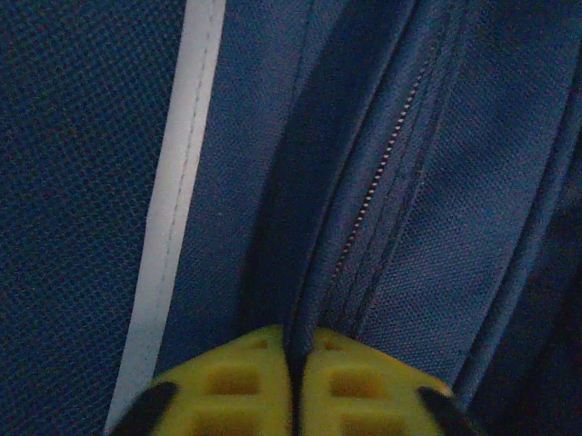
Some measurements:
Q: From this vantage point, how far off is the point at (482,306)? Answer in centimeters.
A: Close to 9.7 cm.
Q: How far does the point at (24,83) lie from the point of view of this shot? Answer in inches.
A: It's roughly 3.4 in from the lens.
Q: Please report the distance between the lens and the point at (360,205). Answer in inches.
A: 3.1 in, roughly.
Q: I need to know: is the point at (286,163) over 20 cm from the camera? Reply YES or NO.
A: NO.
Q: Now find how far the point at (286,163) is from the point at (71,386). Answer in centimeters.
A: I'd say 8.3 cm.
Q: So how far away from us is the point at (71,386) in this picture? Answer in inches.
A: I'd say 3.7 in.
